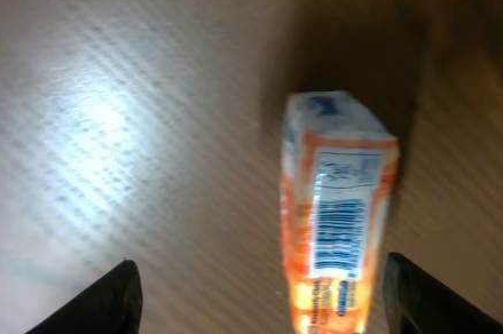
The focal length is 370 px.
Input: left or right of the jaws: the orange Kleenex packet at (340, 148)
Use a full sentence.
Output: The orange Kleenex packet at (340, 148) lies to the gripper's right.
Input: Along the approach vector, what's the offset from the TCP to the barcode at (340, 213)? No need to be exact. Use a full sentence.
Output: The approach-axis offset between the TCP and the barcode at (340, 213) is 2 cm.
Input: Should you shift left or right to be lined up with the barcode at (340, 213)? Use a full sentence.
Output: From the hand's current position, the barcode at (340, 213) is to the right.
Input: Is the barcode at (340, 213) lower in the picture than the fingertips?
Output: No.
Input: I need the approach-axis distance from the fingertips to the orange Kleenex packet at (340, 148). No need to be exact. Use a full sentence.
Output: Moving straight along its axis, the tool tip reaches the level of the orange Kleenex packet at (340, 148) after 2 cm.
